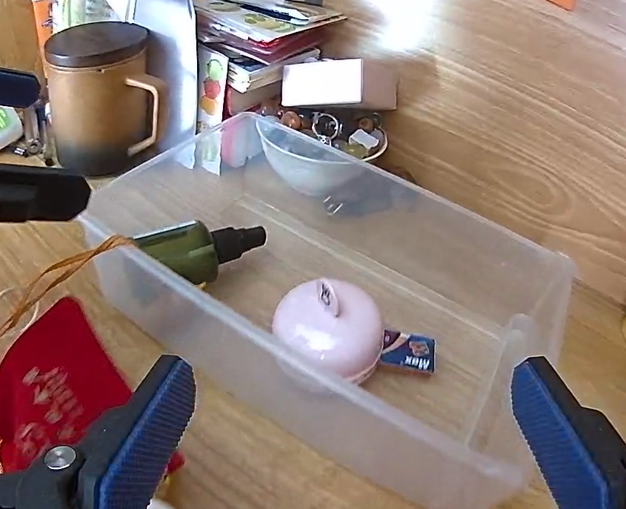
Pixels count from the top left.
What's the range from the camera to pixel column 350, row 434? 7.8 inches
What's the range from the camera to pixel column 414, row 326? 12.1 inches
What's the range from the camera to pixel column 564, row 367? 11.6 inches
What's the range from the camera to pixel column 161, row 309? 9.0 inches
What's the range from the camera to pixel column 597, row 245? 13.5 inches
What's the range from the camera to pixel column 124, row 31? 13.1 inches
